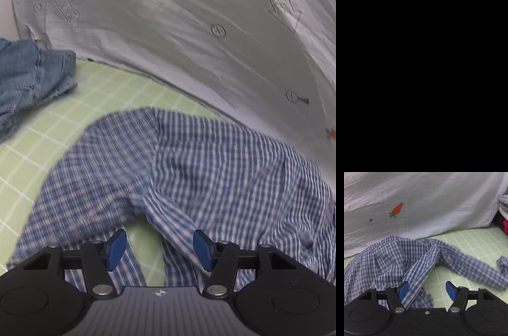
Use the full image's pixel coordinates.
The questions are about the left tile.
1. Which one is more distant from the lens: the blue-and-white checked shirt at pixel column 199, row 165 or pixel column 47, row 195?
The blue-and-white checked shirt at pixel column 199, row 165.
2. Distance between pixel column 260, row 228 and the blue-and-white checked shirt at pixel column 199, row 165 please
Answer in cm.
Approximately 12.9 centimeters.
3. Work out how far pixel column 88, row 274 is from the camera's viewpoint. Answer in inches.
Approximately 2.5 inches.
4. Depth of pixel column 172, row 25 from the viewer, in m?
Approximately 0.311 meters.
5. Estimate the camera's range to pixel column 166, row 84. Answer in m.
Approximately 0.407 meters.
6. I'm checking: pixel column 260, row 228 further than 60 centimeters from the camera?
No.
